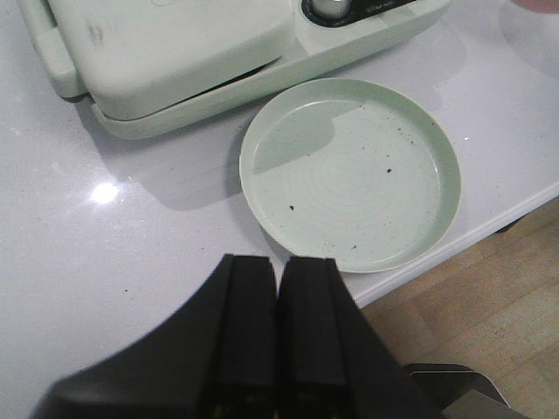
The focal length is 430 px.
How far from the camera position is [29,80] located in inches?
15.90

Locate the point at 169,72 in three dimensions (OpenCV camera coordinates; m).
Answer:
(-0.078, -0.082, 0.302)

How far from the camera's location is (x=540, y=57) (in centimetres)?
45.2

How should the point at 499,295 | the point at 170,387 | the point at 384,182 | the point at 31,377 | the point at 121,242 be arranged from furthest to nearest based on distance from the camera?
the point at 499,295 → the point at 384,182 → the point at 121,242 → the point at 31,377 → the point at 170,387

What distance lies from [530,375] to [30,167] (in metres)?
1.113

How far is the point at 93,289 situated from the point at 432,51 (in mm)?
389

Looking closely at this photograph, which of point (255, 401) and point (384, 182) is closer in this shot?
point (255, 401)

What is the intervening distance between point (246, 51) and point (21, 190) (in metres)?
0.216

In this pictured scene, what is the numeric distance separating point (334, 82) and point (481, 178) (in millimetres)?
156

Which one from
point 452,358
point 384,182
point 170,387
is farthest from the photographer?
point 452,358

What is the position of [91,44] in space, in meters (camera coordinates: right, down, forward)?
(-0.133, -0.103, 0.304)

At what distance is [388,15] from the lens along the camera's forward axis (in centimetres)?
38.3

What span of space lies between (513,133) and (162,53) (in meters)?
0.321

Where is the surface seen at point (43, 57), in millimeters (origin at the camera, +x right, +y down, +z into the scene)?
(-173, -97, 315)

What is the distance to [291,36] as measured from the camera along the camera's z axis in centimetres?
33.7

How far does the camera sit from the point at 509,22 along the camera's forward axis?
474mm

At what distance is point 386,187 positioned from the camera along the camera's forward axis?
0.366m

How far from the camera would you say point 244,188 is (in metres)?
0.338

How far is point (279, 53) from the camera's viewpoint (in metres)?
0.340

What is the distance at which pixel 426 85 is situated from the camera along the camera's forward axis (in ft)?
1.399

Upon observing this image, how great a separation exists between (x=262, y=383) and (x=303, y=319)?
1.8cm

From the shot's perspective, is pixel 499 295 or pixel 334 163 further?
pixel 499 295

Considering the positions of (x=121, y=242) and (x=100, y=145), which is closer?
(x=121, y=242)
